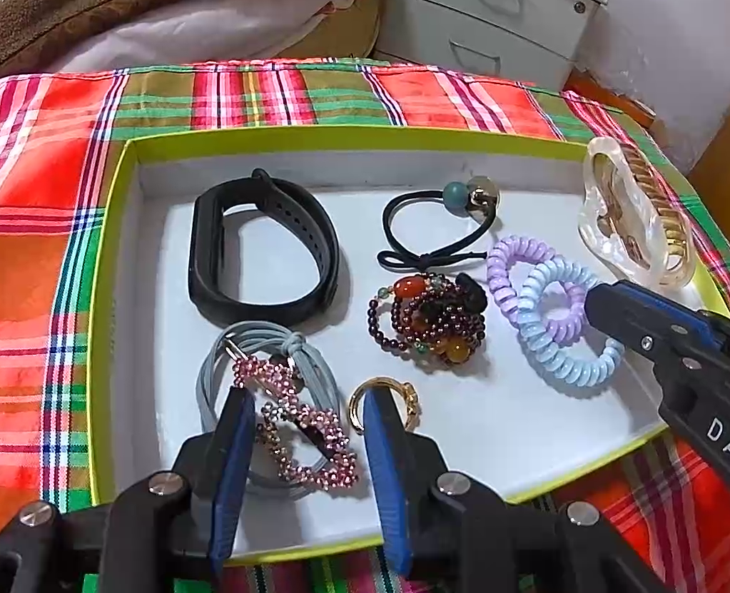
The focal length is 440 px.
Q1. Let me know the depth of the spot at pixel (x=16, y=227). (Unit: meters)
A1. 0.141 m

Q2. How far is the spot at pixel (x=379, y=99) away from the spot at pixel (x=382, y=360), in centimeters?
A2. 16.5 cm

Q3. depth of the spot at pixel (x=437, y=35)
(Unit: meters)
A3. 0.732 m

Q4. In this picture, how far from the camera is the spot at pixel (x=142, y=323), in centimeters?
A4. 13.6 cm

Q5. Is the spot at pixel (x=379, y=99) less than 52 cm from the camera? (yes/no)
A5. yes

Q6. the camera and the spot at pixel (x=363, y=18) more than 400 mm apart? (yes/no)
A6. yes

